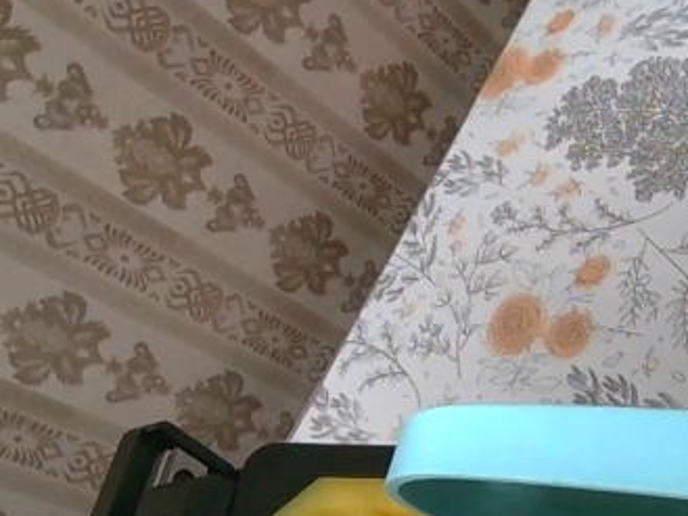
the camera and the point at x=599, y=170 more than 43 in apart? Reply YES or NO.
NO

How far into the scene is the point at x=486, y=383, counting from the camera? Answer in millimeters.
Around 471 mm.

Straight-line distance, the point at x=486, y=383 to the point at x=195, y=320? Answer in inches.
Around 9.5 in.

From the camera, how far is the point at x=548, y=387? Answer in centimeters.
Roughly 43.6 cm.

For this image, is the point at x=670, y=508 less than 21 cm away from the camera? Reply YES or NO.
YES

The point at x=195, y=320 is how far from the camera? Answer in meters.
Maybe 0.616 m.

